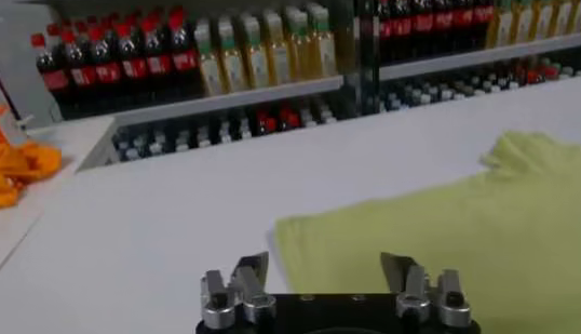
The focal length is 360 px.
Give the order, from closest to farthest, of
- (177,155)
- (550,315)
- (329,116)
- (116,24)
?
(550,315)
(177,155)
(116,24)
(329,116)

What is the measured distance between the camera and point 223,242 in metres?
0.41

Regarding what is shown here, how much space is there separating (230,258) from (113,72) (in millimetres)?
852

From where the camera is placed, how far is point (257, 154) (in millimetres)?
582

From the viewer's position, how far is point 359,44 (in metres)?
1.00

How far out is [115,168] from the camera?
600 millimetres

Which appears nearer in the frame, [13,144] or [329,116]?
[13,144]

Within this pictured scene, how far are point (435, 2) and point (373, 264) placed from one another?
3.415 ft

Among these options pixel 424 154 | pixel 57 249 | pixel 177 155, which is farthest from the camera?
pixel 177 155

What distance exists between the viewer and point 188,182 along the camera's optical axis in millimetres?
536

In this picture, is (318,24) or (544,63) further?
(544,63)

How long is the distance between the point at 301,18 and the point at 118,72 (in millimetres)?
553

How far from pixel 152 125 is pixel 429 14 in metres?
1.01

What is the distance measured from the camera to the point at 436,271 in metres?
0.33

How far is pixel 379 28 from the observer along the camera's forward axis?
99.3 cm

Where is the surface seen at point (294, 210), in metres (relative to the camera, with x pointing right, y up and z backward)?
(0.005, -0.055, -0.447)

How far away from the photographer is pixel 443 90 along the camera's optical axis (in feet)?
4.11

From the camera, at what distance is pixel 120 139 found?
4.110 feet

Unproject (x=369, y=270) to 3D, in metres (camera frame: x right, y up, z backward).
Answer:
(0.078, -0.102, -0.343)

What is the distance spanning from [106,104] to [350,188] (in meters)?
0.89

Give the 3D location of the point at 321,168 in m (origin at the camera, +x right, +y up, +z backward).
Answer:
(0.046, -0.002, -0.524)

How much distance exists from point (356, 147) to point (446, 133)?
5.94 inches

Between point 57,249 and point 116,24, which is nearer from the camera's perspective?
point 57,249
